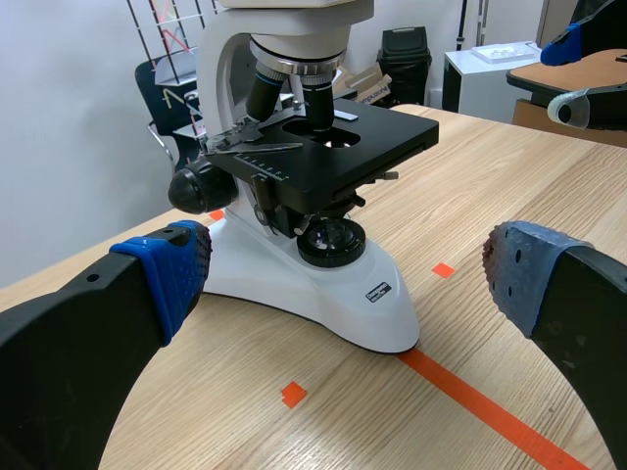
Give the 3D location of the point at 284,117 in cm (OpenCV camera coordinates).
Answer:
(-2.7, -10.6, 32.5)

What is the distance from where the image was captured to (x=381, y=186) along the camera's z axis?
1.927ft

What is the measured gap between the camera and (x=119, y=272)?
83 millimetres

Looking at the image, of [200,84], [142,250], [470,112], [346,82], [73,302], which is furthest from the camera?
[346,82]

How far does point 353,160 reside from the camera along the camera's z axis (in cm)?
26.0

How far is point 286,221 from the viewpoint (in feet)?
1.22

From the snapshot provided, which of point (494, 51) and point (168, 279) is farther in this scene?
point (494, 51)

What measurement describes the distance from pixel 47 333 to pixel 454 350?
34.0cm

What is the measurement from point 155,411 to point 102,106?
47.61 inches

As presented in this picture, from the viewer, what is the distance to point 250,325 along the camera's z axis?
0.40 meters

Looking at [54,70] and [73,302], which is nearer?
[73,302]

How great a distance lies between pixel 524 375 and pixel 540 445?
0.06 meters

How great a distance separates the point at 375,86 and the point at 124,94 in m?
1.28

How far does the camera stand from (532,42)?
6.421ft

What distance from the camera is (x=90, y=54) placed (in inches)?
45.69

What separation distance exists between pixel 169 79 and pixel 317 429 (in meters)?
1.14

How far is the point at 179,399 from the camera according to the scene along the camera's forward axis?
0.34 m

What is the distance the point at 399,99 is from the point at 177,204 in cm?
207.8

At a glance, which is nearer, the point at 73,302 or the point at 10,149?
the point at 73,302

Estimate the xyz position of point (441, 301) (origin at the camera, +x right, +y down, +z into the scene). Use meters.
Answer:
(0.128, 0.061, 0.396)

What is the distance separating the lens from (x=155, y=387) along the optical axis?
34.9 cm

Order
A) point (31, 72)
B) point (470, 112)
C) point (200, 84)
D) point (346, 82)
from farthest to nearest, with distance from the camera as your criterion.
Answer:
point (346, 82) → point (470, 112) → point (31, 72) → point (200, 84)

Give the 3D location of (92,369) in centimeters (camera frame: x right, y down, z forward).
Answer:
(-4.4, 2.5, 7.5)
